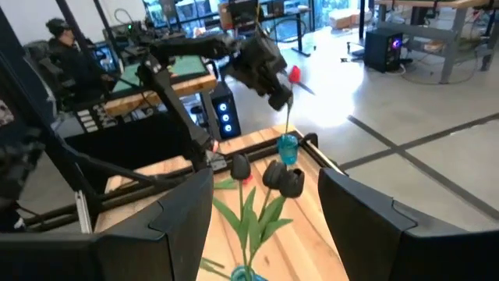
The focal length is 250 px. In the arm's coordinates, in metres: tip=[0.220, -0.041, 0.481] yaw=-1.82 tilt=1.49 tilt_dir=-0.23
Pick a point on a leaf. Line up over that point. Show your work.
Leaf: pixel (274, 225)
Going straight down, the gripper lands: below the image
Offset right in the image ≈ -0.015 m
Offset up in the image ≈ 0.216 m
Image right, in the arm's axes = (cos(yaw), sin(yaw)) = (cos(-1.82), sin(-1.82)) = (-0.247, -0.969)
Image up, in the arm's axes = (-sin(yaw), cos(yaw)) = (0.969, -0.247)
Move = offset right × image right + offset up × image up = -0.015 × (-0.247, -0.969) + 0.216 × (0.969, -0.247) = (0.213, -0.039) m
New position = tip + move = (0.220, -0.041) + (0.213, -0.039) = (0.433, -0.080) m
Length of the move = √(0.213² + (-0.039)²) = 0.217 m
Lined up before moving (within 0.02 m)? 0.217 ≥ 0.02, so no
